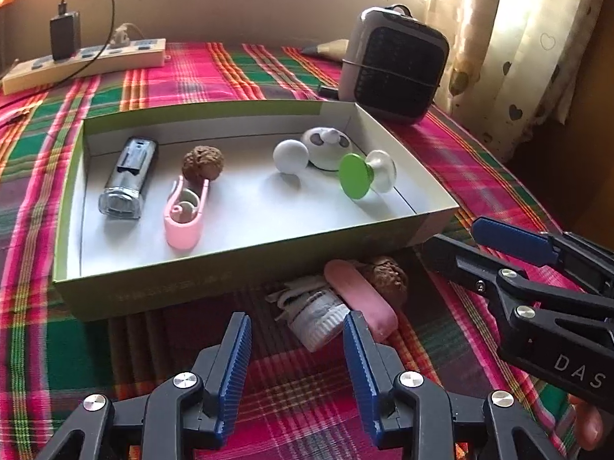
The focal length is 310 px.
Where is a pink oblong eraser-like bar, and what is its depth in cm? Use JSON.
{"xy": [362, 297], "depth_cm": 14.5}
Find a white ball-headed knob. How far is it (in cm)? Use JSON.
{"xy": [291, 156], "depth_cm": 21.7}
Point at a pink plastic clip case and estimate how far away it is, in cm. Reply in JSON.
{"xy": [185, 214], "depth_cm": 16.9}
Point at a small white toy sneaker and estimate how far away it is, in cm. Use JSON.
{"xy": [311, 310], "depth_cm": 13.5}
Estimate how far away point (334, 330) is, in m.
0.132
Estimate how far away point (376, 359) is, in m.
0.088
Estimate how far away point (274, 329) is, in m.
0.149
